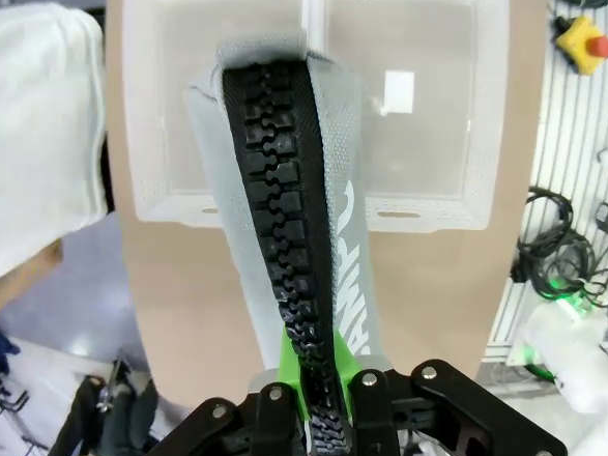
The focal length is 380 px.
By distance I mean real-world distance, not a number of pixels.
> Give an estimate of the distance between the spot at (302, 228) and the spot at (549, 302). Round it.
70 centimeters.
> Taking 98 centimeters as the threshold, is the spot at (94, 195) beyond it from the camera?
No.
> By what amount is the spot at (108, 282) deeper than the spot at (549, 302)? Round it.
78 centimeters.
> Which of the spot at (425, 55) and the spot at (302, 228) is the camera farther from?
The spot at (425, 55).
> How far does the camera sit from the spot at (577, 402)? Round it.
43 centimeters.
> How far into the scene is the spot at (271, 425), counting from the camera? Round it.
9 centimeters.
> What is the direct line distance between the spot at (94, 195) and the spot at (108, 282)? Round it.
105 centimeters.
> how far is it the spot at (425, 55) to the spot at (577, 402)
Round it.
56 centimeters.
